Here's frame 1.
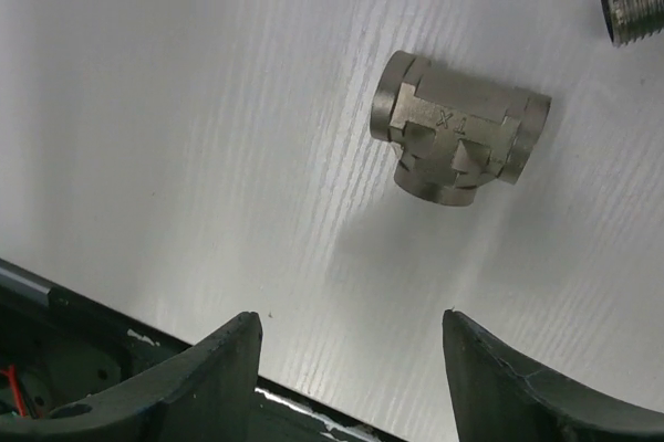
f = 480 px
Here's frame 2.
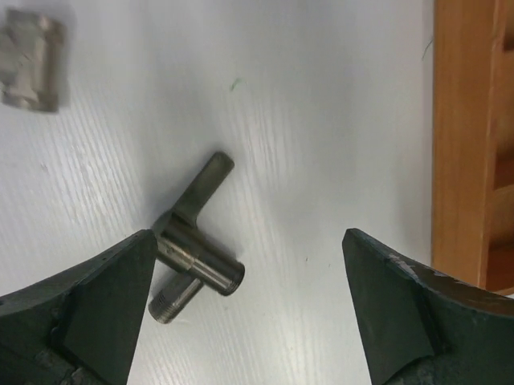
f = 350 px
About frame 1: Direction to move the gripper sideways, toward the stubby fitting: right.
